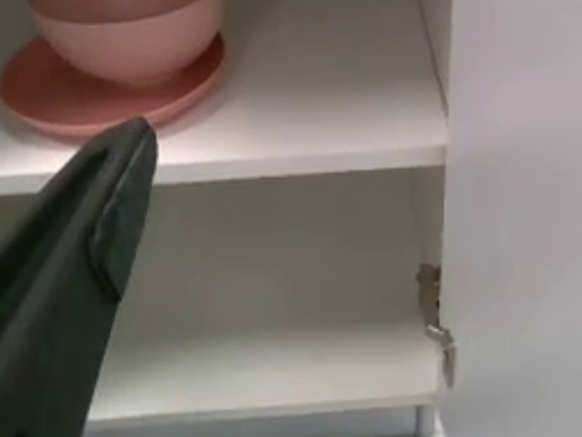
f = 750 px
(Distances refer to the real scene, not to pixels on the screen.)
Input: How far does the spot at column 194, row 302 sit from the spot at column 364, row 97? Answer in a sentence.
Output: They're about 13.1 inches apart.
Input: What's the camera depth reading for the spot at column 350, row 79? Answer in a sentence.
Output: It's about 21.5 inches away.
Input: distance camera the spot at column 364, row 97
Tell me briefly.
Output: 20.9 inches or so.
